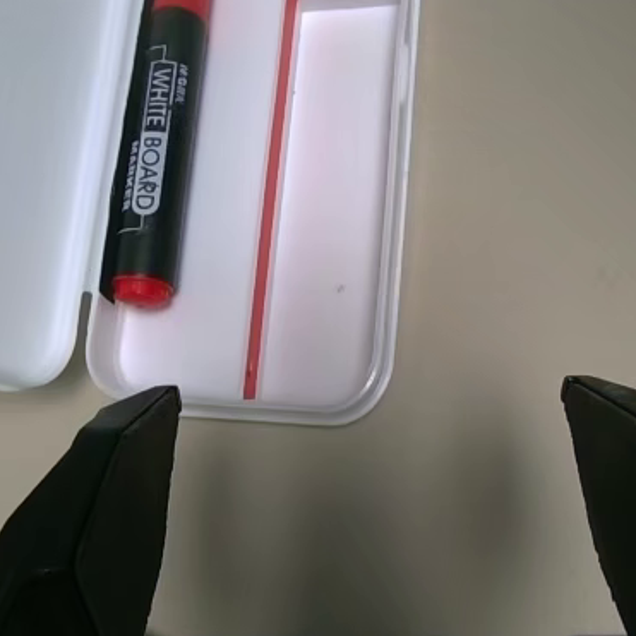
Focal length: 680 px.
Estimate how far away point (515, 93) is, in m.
0.200
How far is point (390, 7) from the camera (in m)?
0.210
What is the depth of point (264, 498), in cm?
18.7
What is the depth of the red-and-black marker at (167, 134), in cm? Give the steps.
Actual span ≈ 1.9 cm
Opposite edges: (126, 130), (192, 138)
Apparent span = √((192 - 126)² + (138 - 130)²) = 66 px
Distance = focal length × actual span / apparent span = 680 × 1.9 / 66 = 19.6 cm
